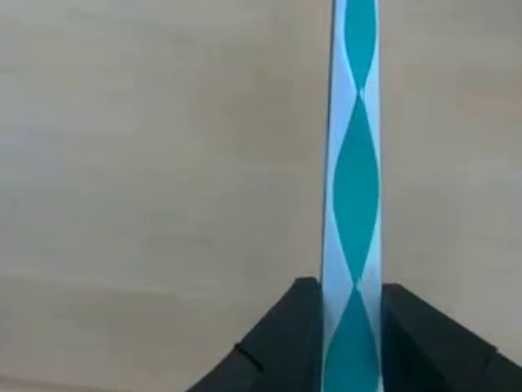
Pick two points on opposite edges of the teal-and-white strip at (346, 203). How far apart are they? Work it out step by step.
Actual size ≈ 1.1 cm
Opposite edges: (324, 203), (380, 205)
Size in the image = √((380 - 324)² + (205 - 203)²) = 56 px
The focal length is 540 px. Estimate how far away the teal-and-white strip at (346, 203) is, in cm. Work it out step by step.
Distance = focal length × actual size / size in the image = 540 × 1.1 / 56 = 10.6 cm
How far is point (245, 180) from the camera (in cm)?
15.8
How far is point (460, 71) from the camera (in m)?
0.160
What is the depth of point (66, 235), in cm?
15.6
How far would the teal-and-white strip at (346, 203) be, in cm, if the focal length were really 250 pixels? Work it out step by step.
Distance = focal length × actual size / size in the image = 250 × 1.1 / 56 = 4.9 cm
